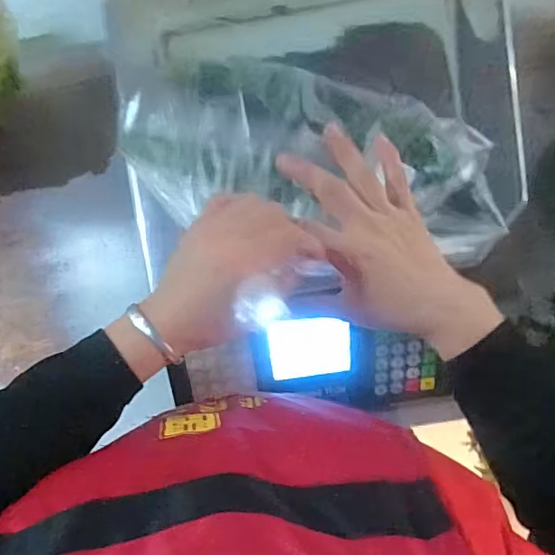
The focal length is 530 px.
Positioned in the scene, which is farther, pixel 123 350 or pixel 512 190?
pixel 512 190

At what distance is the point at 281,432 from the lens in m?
0.335

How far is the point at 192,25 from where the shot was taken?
52.6 cm

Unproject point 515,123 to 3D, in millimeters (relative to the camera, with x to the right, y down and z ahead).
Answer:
(205, -125, 532)

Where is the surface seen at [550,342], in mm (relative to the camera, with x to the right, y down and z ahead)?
(293, 79, 609)

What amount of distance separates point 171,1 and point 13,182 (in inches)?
11.85

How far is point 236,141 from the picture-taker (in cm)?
45.3

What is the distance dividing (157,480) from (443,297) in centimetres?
24.0

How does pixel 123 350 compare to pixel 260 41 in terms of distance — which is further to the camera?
pixel 260 41

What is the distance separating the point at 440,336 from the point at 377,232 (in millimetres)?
88

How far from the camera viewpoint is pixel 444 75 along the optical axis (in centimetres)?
53.5

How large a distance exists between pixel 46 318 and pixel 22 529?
42.6cm

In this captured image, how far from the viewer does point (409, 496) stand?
0.903ft

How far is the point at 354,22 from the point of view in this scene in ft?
1.737

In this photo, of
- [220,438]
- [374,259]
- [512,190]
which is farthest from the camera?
[512,190]

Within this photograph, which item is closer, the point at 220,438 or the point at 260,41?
the point at 220,438

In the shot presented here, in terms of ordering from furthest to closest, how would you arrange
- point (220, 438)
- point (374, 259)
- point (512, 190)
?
point (512, 190) > point (374, 259) > point (220, 438)

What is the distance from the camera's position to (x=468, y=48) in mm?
536

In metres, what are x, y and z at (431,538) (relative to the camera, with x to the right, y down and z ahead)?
(0.076, 0.131, 0.253)

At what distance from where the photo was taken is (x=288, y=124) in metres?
0.462

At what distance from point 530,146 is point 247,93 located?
41.4 cm

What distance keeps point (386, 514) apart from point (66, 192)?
0.562 metres

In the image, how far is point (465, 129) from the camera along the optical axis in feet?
1.622
